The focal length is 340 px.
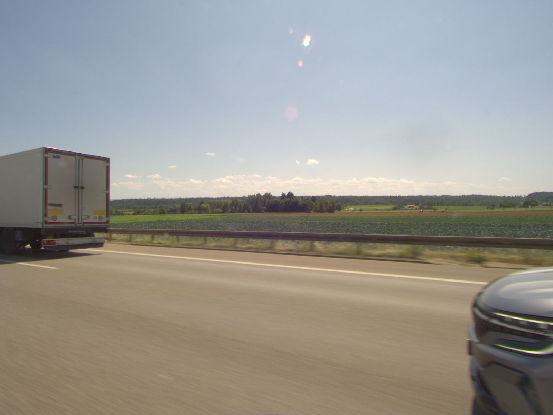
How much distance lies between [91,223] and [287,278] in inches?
323

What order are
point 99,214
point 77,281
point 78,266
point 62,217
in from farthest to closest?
point 62,217 → point 99,214 → point 78,266 → point 77,281

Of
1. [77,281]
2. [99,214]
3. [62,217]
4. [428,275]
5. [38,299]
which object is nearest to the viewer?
[38,299]

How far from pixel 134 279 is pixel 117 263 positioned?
3.59 metres

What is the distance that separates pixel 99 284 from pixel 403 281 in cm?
719

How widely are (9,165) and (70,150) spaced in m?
4.08

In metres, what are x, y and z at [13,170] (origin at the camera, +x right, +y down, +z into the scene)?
(-10.77, -1.44, 13.74)

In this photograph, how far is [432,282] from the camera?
26.2 ft

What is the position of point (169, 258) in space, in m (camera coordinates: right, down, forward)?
(-4.01, 1.86, 12.63)

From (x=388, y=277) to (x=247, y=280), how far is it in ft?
11.9

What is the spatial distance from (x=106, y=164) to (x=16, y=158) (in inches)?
149

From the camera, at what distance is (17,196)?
1348cm

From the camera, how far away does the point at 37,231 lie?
13.3 metres

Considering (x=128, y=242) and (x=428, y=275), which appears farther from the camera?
(x=128, y=242)

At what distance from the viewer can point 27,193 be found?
13.0 meters

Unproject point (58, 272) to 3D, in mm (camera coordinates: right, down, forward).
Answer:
(-6182, 1772, 9490)

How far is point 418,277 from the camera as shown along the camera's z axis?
8707 millimetres

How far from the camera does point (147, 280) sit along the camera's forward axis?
8.34 meters

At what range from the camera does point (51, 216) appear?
39.5ft

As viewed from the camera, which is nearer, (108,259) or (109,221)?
(108,259)

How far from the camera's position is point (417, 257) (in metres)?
11.6

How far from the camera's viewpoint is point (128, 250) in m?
16.0

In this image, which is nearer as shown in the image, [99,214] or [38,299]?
[38,299]
